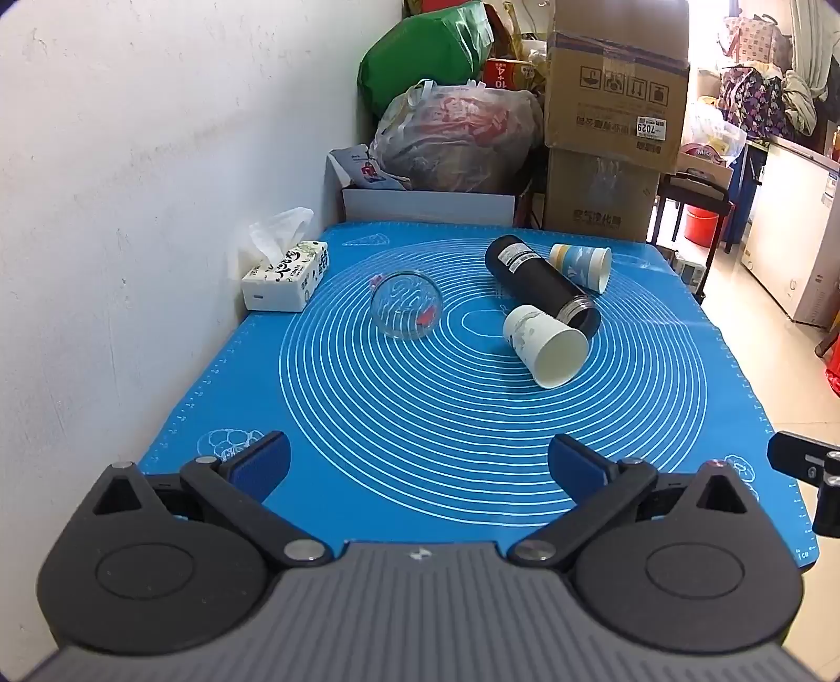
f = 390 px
Operator: From which side should air be blown at the white paper cup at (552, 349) to move it away from the photo's middle, right or left?
1) left 2) right
Robot: 1)
Operator: If the camera swivels sideways, in which direction, left or right, does the white paper cup get centred before it is lost?
1) left 2) right
Robot: 2)
